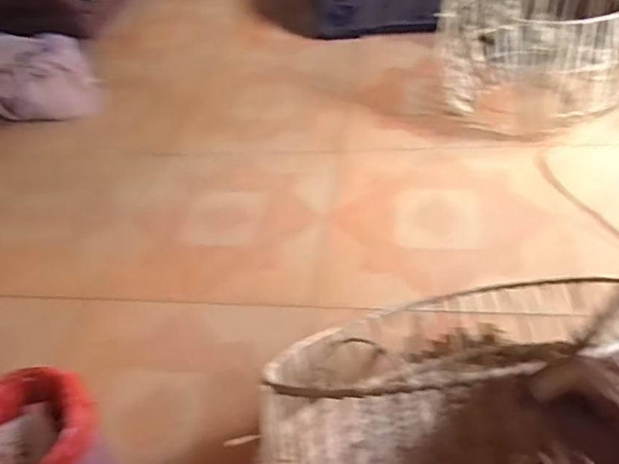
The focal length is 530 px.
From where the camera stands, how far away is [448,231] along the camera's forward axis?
1.397 metres

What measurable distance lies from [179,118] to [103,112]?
282mm

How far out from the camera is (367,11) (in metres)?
1.978

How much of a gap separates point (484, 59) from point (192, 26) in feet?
4.420

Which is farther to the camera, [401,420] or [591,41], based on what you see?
[591,41]

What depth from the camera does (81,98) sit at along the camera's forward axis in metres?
1.880

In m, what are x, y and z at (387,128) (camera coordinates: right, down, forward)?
(0.253, -0.333, 1.717)

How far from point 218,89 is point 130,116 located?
32.0cm

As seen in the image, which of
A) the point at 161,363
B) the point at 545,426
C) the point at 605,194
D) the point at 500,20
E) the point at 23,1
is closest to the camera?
the point at 545,426

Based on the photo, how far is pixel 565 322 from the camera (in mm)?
811

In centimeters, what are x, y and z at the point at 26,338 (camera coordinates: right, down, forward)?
(-65.9, 24.8, 124.5)

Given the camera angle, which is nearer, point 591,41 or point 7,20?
point 591,41

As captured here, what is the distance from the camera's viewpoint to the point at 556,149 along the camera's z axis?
4.761 feet

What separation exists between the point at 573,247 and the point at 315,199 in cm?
66.0

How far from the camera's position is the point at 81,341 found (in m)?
1.232

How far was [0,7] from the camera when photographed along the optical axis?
6.500ft

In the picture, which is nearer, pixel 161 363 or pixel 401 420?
pixel 401 420

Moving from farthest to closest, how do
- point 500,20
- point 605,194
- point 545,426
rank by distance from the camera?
point 500,20 → point 605,194 → point 545,426

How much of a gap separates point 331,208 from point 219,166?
345mm

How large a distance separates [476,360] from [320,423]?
0.283 meters

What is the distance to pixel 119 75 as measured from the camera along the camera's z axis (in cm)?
188.9

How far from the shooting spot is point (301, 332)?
116.4 cm

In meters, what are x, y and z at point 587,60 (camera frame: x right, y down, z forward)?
(0.683, -0.420, 1.300)
